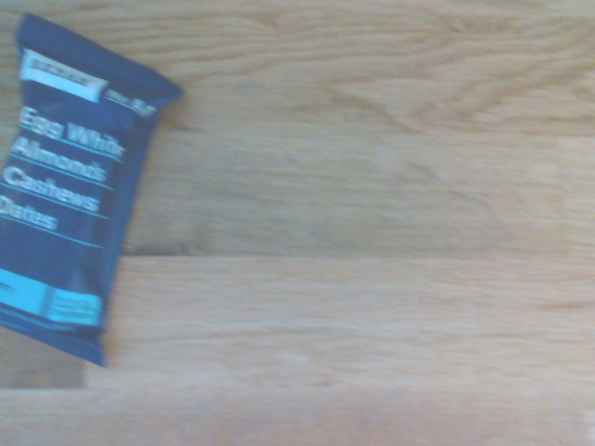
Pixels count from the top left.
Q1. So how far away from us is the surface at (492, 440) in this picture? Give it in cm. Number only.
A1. 25

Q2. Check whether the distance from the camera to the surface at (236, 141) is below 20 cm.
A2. no

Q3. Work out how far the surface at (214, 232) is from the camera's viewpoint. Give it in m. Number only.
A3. 0.26

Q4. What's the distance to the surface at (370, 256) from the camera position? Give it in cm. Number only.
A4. 26

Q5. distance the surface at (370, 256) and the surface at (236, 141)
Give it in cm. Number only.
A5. 7

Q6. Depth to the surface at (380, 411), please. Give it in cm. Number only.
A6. 25

